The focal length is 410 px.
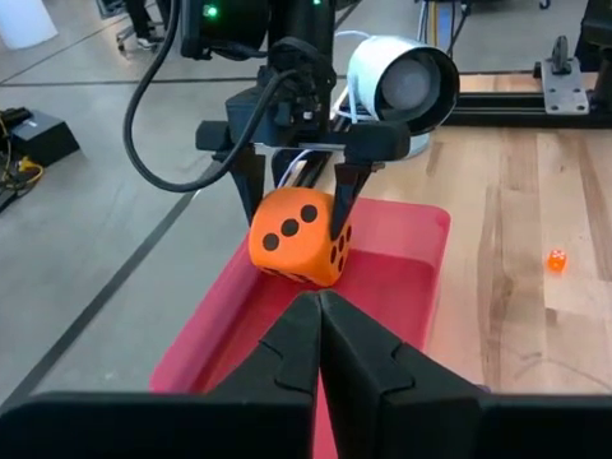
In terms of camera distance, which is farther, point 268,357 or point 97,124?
point 97,124

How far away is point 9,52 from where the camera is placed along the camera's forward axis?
189.46 inches

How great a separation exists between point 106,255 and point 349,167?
6.104ft

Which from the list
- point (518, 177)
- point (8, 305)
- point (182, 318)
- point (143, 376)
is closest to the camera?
point (518, 177)

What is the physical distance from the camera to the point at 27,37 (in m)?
4.73

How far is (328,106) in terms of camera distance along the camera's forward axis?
0.35 m

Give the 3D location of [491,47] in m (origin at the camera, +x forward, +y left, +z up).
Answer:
(2.995, -1.304, 1.283)

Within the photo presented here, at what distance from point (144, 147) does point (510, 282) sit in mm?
2672

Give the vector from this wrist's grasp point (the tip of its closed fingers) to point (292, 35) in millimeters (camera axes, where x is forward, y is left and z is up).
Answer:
(215, 14, 173)

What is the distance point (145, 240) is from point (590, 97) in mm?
1809

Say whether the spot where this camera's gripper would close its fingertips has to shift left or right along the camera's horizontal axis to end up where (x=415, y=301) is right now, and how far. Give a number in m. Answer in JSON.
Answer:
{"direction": "right", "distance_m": 0.101}

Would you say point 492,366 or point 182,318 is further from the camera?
point 182,318

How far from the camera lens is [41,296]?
1767 mm

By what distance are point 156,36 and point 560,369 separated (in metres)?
4.74

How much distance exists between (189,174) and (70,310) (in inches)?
38.88

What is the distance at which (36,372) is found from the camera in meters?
1.45

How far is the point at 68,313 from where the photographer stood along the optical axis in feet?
5.44

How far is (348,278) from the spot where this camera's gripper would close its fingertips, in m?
0.33

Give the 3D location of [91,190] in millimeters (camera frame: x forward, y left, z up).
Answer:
(2378, 1280, 232)

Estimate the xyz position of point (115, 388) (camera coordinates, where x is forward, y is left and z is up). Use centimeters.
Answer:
(135.1, 64.7, -53.8)

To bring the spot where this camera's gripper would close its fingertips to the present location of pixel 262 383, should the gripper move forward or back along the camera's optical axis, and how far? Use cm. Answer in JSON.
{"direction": "back", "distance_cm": 5.0}

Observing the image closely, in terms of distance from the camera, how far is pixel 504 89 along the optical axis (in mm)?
670

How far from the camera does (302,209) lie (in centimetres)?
37.8

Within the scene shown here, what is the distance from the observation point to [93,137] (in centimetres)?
294.4

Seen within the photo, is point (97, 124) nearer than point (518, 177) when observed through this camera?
No

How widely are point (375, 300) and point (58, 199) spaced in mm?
2506

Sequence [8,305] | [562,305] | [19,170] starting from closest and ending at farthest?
[562,305] → [8,305] → [19,170]
